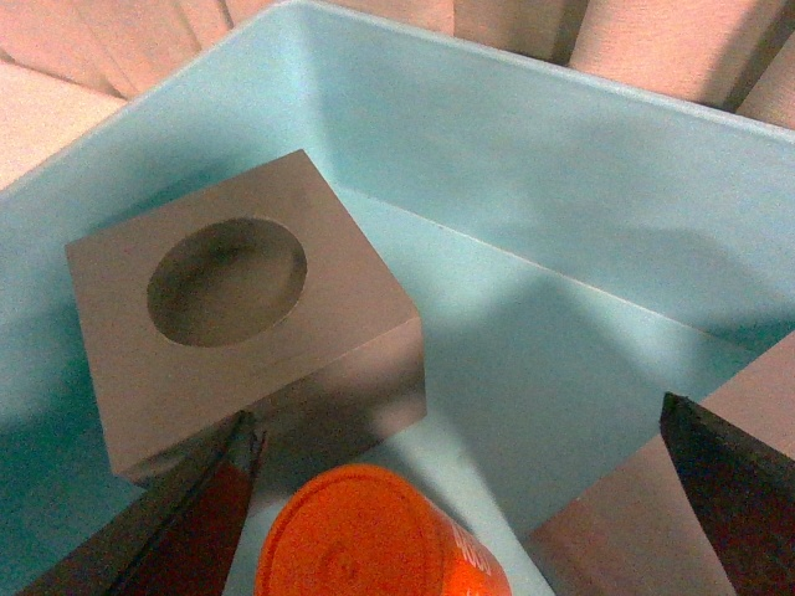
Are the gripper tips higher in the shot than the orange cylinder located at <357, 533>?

Yes

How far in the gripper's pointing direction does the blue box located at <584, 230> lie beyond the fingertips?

About 135 millimeters

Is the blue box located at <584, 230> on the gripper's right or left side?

Right

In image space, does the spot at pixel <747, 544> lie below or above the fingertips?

Below

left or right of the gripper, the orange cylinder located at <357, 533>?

Left

